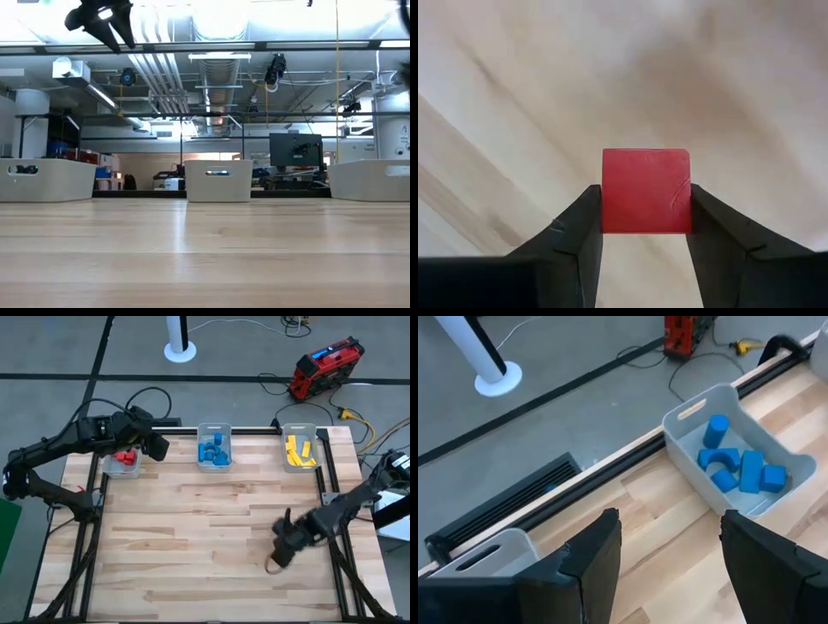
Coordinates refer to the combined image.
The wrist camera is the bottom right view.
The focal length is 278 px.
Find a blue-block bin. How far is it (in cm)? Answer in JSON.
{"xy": [689, 406], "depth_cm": 43.1}
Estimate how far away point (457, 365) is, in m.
1.864
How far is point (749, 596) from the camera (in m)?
0.081
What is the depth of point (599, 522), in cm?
9.2
